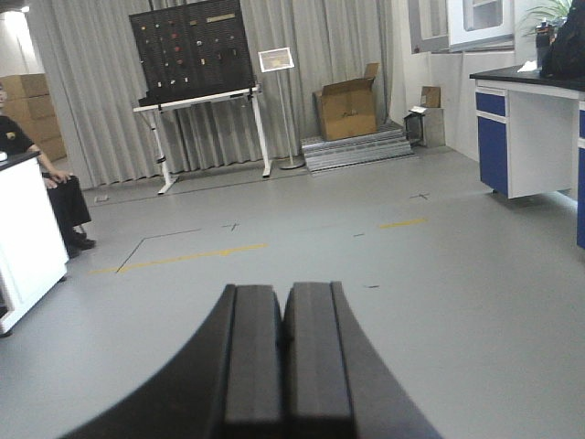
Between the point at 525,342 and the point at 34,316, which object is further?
the point at 34,316

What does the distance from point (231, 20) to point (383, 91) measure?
176.1 cm

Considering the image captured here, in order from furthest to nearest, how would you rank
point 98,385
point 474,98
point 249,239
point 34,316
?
point 474,98 > point 249,239 > point 34,316 > point 98,385

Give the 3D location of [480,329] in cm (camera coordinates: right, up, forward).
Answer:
(71.6, -47.1, 164.6)

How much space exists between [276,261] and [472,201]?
131.3 cm

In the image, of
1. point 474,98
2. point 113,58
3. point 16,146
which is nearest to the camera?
point 16,146

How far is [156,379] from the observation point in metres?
0.08

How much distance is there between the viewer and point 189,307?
2.13m

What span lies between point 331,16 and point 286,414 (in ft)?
16.12

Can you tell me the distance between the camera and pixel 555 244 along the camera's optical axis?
215.3cm

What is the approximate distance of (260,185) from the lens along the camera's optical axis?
13.306 feet

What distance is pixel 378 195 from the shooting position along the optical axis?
3.25 m

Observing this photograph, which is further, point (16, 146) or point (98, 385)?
point (16, 146)

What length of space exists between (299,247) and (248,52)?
2.17 m

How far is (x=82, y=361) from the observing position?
185.9 centimetres

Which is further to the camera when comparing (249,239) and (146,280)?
(249,239)

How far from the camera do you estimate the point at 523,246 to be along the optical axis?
7.172ft

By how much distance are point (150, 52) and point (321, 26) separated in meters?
1.73

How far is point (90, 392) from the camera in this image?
165.5 centimetres

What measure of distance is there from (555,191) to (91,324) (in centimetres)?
252.1

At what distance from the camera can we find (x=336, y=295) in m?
0.11

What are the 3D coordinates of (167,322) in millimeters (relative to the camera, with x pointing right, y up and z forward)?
(-513, -551, 2034)

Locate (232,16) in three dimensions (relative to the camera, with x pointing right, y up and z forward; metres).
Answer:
(-0.431, 1.589, 3.955)
